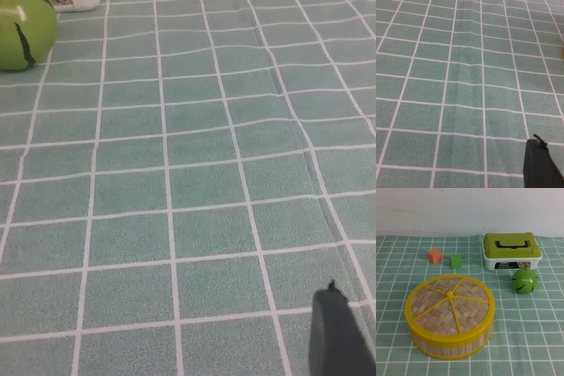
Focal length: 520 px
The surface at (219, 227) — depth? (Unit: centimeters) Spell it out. thirty centimetres
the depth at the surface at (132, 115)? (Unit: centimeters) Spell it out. thirty-nine centimetres
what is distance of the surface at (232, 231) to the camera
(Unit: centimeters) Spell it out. thirty centimetres
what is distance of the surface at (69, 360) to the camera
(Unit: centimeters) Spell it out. twenty-four centimetres
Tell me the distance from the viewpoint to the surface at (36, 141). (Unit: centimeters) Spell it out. thirty-seven centimetres
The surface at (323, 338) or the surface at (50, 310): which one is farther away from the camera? the surface at (50, 310)
